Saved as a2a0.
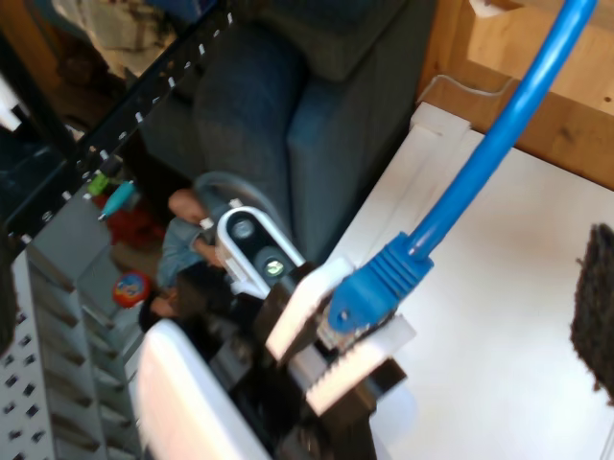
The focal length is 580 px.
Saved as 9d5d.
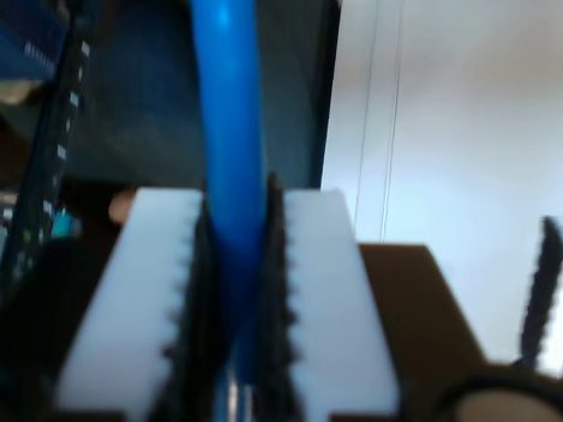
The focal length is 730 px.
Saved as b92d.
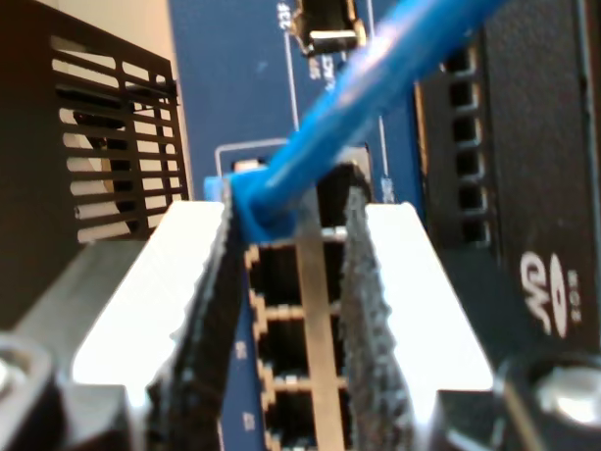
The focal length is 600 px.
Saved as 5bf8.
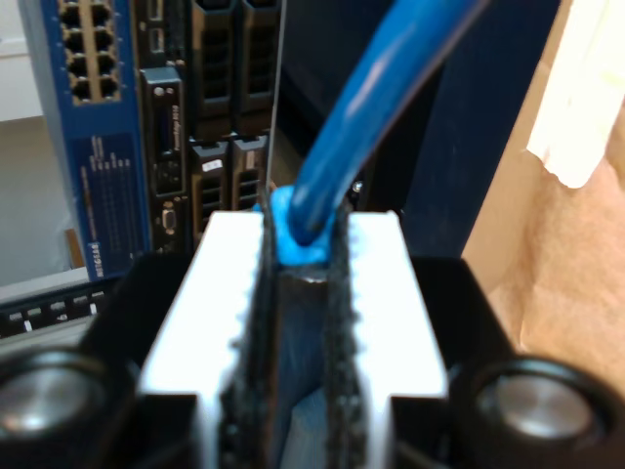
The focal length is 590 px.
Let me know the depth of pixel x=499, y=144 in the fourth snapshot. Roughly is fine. 0.4 m.
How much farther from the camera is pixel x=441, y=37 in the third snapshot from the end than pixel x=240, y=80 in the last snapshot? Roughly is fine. 1.6 m.
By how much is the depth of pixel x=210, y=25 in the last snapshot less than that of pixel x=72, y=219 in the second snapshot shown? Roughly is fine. 2.8 m.
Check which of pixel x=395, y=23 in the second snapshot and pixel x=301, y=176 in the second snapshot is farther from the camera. Pixel x=395, y=23 in the second snapshot.
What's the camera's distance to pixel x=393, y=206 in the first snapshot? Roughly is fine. 2.0 m.
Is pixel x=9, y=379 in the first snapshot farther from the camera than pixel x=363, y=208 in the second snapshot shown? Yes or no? Yes.
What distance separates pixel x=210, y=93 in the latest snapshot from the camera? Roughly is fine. 0.4 m.
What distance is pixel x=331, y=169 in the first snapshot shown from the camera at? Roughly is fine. 1.5 m.
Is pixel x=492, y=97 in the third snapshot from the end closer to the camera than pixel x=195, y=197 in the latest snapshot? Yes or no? No.
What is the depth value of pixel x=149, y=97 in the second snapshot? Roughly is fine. 1.1 m.
